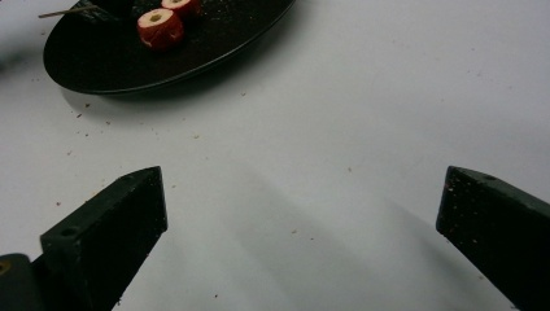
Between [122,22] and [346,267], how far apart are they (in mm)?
261

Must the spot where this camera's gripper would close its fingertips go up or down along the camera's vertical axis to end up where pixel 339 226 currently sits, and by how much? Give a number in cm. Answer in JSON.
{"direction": "down", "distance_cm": 2.3}

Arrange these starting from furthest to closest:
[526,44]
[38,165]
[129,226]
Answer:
[38,165] > [526,44] > [129,226]

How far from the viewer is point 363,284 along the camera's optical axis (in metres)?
0.102

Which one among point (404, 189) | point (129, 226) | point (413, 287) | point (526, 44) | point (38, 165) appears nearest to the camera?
point (129, 226)

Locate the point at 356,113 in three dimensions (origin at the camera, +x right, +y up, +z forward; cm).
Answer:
(4.3, 2.2, 14.8)

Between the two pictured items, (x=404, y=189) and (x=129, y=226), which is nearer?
(x=129, y=226)

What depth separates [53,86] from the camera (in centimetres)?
22.5

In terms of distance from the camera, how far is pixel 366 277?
103 millimetres

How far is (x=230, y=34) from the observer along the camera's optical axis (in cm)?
19.2

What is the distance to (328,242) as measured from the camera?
0.113 metres

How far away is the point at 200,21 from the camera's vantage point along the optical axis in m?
0.219

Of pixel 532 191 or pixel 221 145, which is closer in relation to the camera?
pixel 532 191

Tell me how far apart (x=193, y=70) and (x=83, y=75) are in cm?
8.9

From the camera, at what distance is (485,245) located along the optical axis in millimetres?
72

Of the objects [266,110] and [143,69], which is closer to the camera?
[266,110]

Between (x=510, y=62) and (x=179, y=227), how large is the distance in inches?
7.37

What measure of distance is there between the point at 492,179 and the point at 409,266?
0.045 meters

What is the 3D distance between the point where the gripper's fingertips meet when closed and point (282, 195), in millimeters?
21

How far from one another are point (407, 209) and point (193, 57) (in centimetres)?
15.5

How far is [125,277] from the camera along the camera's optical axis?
6.7cm

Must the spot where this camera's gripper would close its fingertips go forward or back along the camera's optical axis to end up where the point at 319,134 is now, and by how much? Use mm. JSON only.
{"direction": "forward", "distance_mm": 33}

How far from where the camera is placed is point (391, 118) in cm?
14.2

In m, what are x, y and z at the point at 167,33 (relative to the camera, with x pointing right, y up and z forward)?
(-0.073, 0.084, 0.192)

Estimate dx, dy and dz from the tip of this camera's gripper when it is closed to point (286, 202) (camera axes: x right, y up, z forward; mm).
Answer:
(-4, -15, 14)

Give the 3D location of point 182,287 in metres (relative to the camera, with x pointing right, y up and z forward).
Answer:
(-0.038, -0.054, 0.114)

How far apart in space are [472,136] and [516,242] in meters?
0.077
